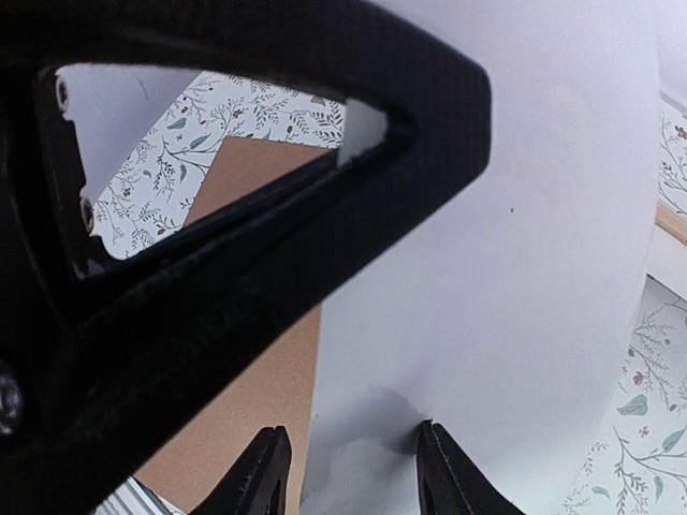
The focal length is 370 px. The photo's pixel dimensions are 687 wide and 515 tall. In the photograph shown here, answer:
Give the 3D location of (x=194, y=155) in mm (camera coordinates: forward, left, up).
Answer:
(413, 185, 123)

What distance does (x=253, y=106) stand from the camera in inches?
16.33

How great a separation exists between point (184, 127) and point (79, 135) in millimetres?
169

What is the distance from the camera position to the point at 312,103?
15.46 inches

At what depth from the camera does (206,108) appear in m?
0.436

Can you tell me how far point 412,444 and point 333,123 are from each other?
34.7 cm

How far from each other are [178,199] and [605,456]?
20.00 inches

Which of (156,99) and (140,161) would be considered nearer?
(140,161)

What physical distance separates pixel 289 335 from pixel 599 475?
0.304 meters

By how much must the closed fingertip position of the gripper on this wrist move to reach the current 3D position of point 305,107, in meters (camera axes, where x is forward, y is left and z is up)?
(0.301, 0.047, 0.221)

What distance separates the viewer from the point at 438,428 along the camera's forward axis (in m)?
0.086

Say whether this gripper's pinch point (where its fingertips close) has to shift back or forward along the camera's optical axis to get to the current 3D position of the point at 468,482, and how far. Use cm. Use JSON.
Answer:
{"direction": "back", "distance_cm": 3.2}

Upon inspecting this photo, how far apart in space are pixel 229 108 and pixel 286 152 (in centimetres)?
12.3

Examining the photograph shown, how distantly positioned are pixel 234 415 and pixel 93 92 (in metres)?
0.463

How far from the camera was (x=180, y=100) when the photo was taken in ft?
1.502

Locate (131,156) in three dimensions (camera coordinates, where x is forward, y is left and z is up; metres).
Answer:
(0.447, 0.304, 0.141)

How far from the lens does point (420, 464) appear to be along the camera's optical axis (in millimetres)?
91

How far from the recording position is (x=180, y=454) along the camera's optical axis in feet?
0.990

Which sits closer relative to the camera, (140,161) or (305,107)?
(305,107)

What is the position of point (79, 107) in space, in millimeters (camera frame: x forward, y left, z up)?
(390, 371, 207)

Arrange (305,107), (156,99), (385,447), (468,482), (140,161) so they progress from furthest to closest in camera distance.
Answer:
(156,99), (140,161), (305,107), (385,447), (468,482)

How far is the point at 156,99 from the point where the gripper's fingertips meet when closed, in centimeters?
57.1

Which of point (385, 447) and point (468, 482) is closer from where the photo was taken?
point (468, 482)

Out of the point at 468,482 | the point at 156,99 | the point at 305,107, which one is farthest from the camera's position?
the point at 156,99

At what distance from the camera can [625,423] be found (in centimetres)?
22.6

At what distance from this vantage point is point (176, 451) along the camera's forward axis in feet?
0.995
